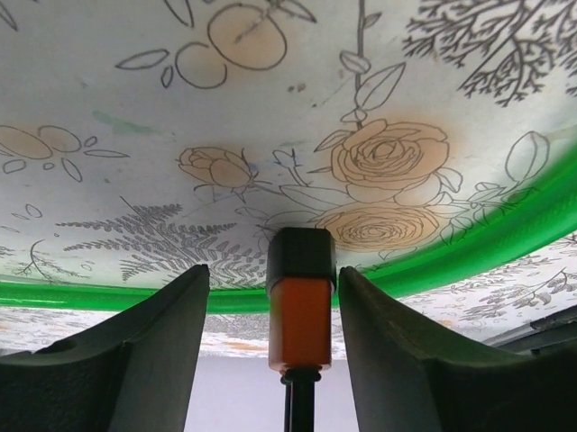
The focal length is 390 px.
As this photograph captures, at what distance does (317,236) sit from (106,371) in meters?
0.076

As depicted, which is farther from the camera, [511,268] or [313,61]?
[511,268]

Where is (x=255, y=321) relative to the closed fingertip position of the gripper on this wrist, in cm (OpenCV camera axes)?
(-1.8, 5.7, 13.3)

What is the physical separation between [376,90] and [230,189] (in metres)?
0.048

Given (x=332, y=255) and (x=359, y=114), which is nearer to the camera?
(x=359, y=114)

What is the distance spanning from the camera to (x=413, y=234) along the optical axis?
127 mm

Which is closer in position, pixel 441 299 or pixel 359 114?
pixel 359 114

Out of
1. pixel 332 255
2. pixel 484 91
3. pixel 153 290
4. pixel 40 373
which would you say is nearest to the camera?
pixel 40 373

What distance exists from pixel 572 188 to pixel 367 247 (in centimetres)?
6.5

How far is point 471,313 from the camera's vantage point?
0.236m

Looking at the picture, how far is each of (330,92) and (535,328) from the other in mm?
278

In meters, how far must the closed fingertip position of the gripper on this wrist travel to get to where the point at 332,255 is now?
0.032

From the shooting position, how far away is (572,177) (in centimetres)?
8.5

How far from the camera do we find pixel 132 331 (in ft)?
0.264

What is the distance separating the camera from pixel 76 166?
3.69 inches

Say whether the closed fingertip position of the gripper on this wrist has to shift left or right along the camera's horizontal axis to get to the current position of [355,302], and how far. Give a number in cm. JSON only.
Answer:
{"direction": "right", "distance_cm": 2.6}

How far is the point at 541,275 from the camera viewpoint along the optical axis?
162 mm

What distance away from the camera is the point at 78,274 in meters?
0.183

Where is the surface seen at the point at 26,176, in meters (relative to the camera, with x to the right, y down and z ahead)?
(-0.069, -0.010, 0.099)

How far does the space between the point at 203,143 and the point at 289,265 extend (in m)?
0.052

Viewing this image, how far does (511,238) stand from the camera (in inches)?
4.20

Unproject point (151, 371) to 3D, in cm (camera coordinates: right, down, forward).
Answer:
(-3.0, 3.4, 8.2)

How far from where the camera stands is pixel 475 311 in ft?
0.750

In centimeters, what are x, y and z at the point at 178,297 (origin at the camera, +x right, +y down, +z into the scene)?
(-3.0, 2.2, 10.5)

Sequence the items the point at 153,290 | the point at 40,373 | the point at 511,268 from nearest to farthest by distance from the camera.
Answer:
1. the point at 40,373
2. the point at 511,268
3. the point at 153,290

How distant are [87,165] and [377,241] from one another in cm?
9.1

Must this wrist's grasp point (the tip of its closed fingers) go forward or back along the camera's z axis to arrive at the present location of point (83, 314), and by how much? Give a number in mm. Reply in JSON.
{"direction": "forward", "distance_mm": 132}
